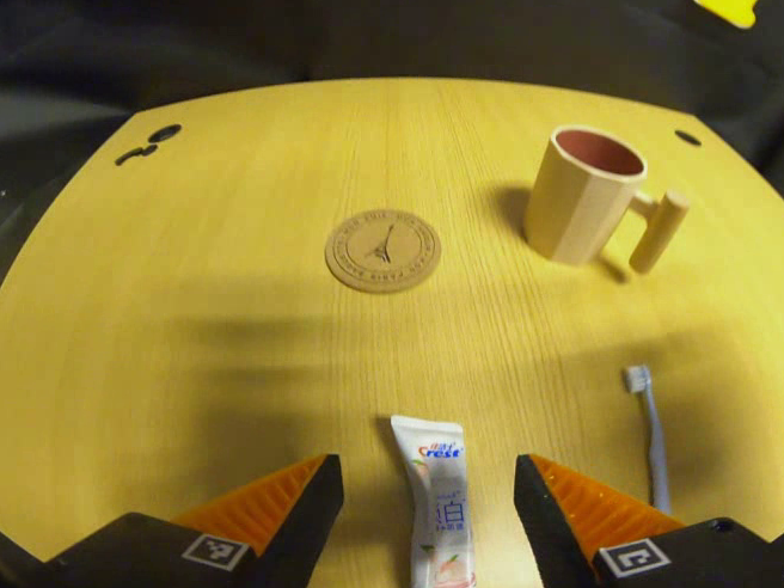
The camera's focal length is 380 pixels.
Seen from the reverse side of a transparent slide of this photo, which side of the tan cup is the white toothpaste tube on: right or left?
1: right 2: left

1

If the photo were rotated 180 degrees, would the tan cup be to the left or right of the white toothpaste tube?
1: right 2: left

2

